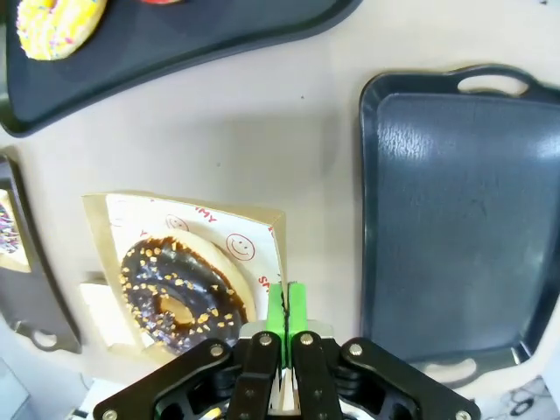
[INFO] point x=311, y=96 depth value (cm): 29.1
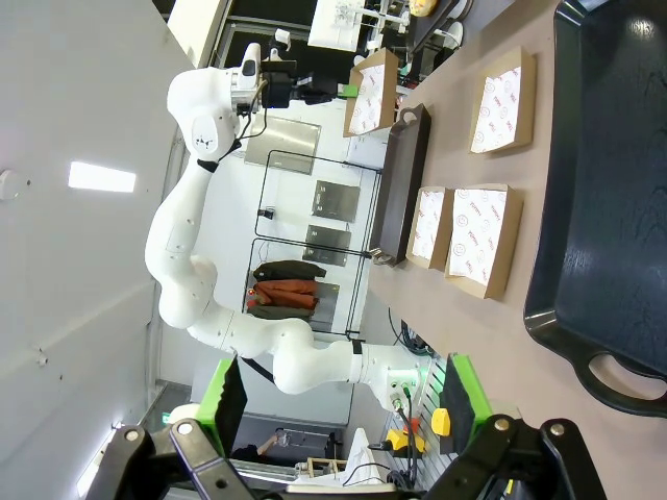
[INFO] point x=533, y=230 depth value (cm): 40.4
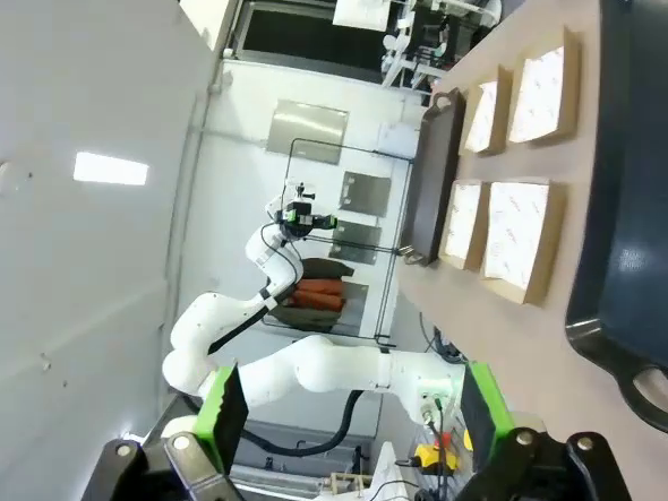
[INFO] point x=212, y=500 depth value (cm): 7.2
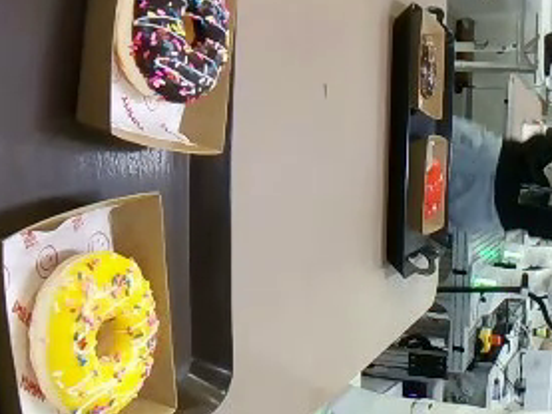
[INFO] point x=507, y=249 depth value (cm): 287.4
